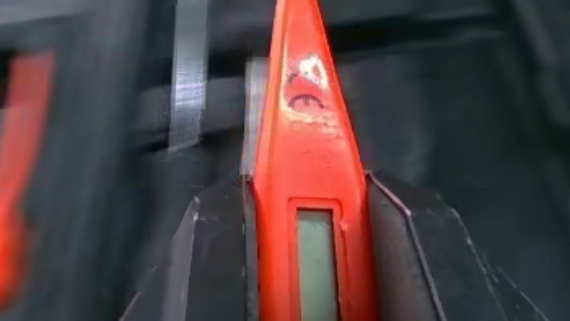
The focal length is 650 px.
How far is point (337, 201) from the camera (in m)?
0.09
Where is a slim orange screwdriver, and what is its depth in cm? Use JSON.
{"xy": [308, 259], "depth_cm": 8.1}
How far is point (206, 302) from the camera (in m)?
0.07
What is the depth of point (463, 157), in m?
0.17
